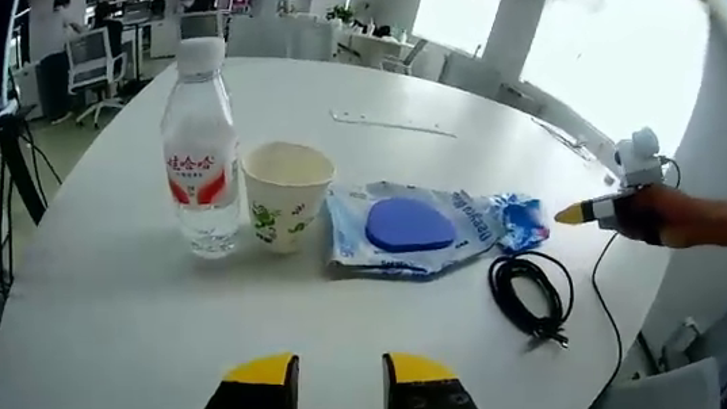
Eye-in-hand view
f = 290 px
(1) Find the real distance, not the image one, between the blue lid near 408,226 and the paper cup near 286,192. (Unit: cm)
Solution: 15.0 cm
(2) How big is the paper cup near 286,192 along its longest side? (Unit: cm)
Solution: 9.0 cm
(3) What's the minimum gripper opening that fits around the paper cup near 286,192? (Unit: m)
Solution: 0.063 m
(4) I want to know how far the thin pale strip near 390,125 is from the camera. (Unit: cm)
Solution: 54.4 cm
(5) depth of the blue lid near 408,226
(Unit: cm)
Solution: 29.9 cm
